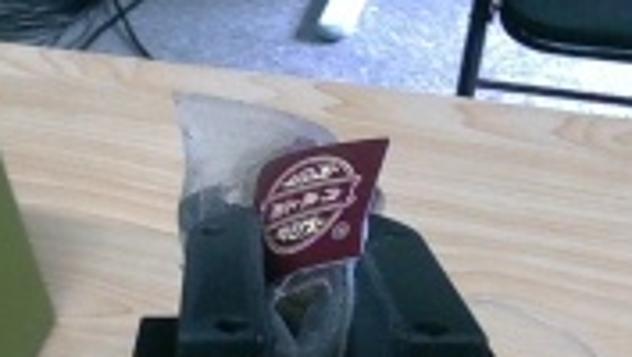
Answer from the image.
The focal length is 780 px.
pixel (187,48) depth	162 centimeters
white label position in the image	not in view
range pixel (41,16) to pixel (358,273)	176 centimeters
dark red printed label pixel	(319,215)
